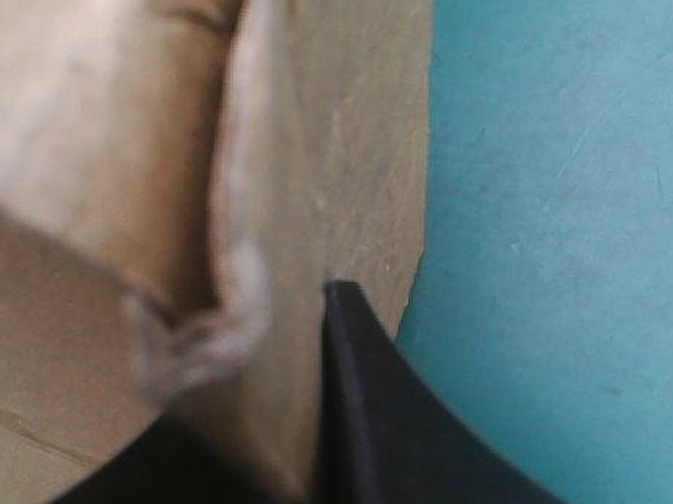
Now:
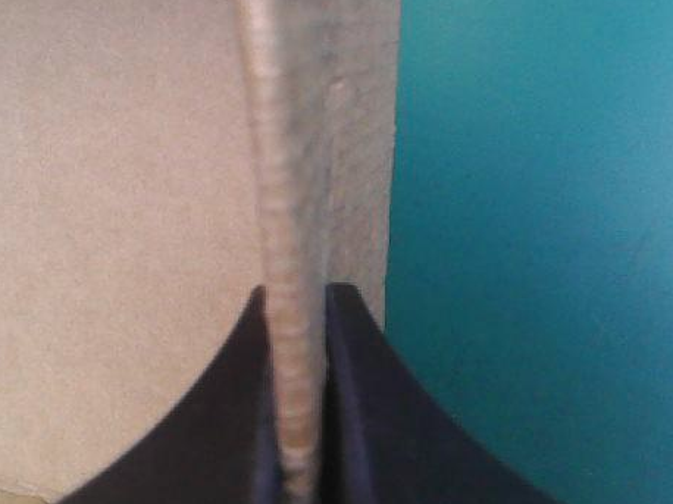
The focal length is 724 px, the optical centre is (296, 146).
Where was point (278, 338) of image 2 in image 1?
moved
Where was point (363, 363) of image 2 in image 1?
on the gripper
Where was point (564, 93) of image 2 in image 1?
out of view
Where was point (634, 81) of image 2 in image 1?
out of view
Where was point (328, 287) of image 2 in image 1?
on the gripper
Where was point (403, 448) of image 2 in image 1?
on the gripper
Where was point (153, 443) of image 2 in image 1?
on the gripper
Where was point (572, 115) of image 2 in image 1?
out of view
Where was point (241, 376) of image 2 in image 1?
on the gripper
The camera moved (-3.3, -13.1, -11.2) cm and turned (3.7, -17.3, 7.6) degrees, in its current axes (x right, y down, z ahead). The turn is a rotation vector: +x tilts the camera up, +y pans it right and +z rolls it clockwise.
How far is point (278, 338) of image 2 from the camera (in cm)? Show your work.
Same point in image 1: it moved, so can't triangulate
Depth ≈ 9.7 cm
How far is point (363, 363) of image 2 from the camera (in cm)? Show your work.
Same point in image 1: it moves with the camera, so can't triangulate
Depth ≈ 9.2 cm
